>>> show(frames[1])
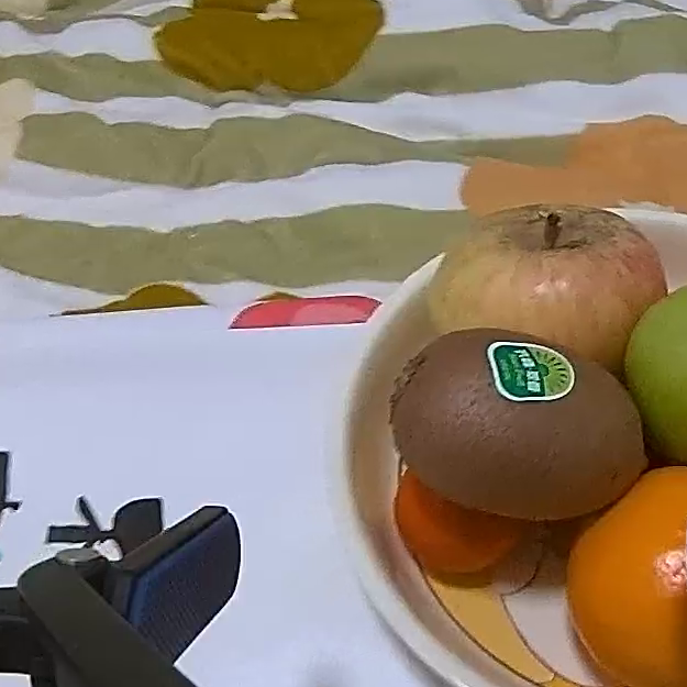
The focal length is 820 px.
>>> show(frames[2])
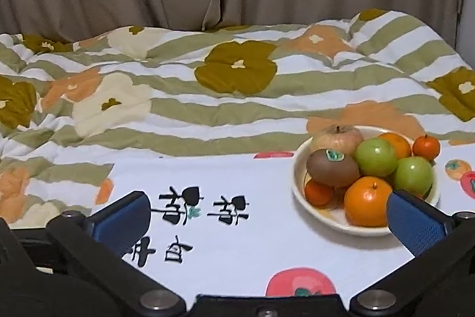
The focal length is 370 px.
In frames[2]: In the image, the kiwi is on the right.
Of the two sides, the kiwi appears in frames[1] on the right.
